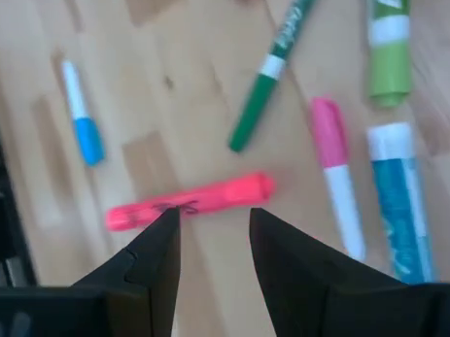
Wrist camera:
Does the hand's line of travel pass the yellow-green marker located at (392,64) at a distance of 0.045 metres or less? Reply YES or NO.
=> NO
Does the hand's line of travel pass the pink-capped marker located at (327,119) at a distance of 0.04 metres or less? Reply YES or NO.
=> NO
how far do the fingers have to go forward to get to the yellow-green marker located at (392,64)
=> The forward offset of the yellow-green marker located at (392,64) from the gripper's fingertips along the gripper's pointing direction is 5.5 centimetres.
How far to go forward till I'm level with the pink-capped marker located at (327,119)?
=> Depth-wise, along the approach, the pink-capped marker located at (327,119) lies in front of the fingers by 6.3 centimetres.
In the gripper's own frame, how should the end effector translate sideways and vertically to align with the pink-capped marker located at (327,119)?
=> To center the pink-capped marker located at (327,119) on the tool axis, the gripper moves 6.2 centimetres to the right and 2.0 centimetres up.
